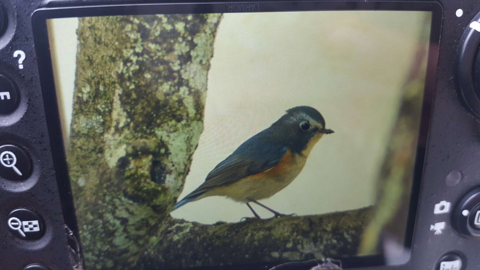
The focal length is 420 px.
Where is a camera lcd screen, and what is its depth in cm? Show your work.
Pixel: (242, 135)
Endpoints: (52, 135), (423, 132)
Size in pixels = √((423 − 52)² + (135 − 132)²) = 371 px
Actual size ≈ 6.5 cm
Depth = focal length × actual size / size in pixels = 420 × 6.5 / 371 = 7.4 cm
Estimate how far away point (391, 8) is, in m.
0.071
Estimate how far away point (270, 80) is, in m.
0.072
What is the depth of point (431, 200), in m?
0.079
